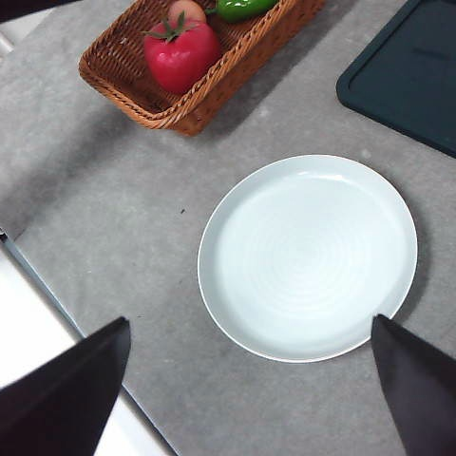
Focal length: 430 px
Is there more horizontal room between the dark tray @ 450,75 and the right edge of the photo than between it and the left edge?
No.
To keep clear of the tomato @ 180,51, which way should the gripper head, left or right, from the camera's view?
Right.
